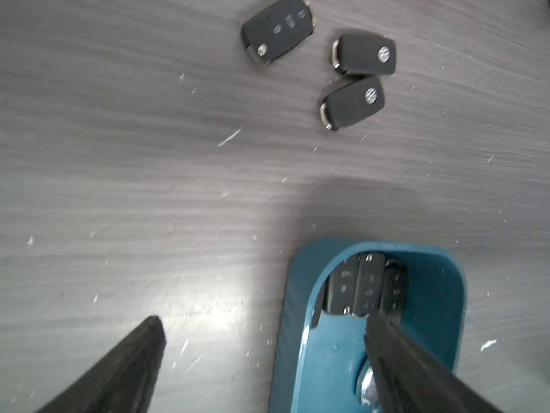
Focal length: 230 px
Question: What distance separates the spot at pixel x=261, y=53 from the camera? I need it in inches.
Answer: 7 inches

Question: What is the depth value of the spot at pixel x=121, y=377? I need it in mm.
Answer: 69 millimeters

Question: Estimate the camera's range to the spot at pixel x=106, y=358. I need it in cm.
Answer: 7 centimeters

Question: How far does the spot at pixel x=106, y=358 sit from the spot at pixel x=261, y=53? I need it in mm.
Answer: 199 millimeters

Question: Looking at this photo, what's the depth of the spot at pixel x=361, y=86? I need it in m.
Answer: 0.22 meters

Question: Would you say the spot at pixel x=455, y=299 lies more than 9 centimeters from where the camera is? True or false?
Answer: True

